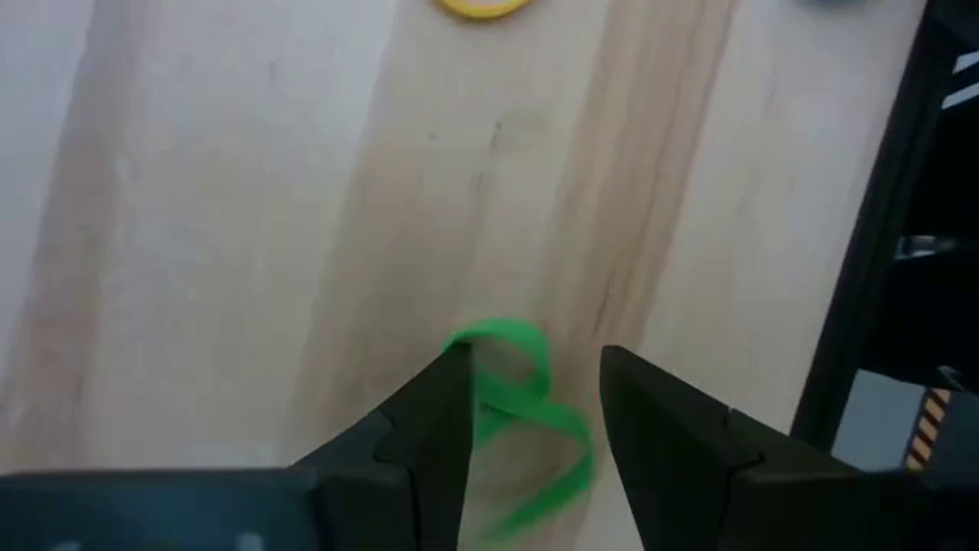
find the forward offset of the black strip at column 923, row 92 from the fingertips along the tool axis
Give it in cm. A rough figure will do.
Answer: 6
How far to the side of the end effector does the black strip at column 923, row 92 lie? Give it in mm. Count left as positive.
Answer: -116
